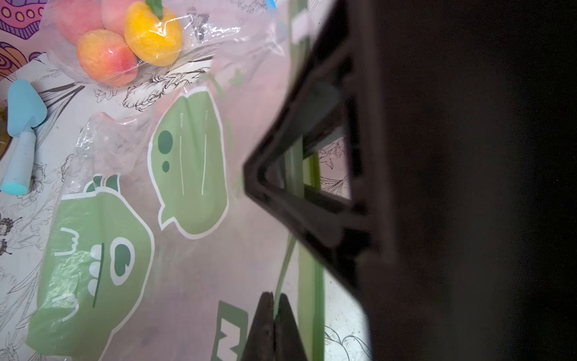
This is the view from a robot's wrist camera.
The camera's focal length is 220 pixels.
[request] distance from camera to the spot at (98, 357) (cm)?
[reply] From the viewpoint of this photo, the spot at (98, 357) is 21.5 cm away.
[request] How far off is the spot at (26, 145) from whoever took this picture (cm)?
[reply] The depth of the spot at (26, 145) is 29.8 cm.
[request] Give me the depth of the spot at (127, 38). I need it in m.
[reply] The estimated depth of the spot at (127, 38) from the camera is 0.271 m.
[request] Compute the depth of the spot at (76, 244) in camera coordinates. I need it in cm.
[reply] The distance between the lens and the spot at (76, 244) is 23.9 cm.
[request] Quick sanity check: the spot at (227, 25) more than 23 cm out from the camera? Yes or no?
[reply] Yes.
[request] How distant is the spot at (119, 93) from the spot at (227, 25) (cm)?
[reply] In the real scene, the spot at (227, 25) and the spot at (119, 93) are separated by 19.1 cm, point to point.
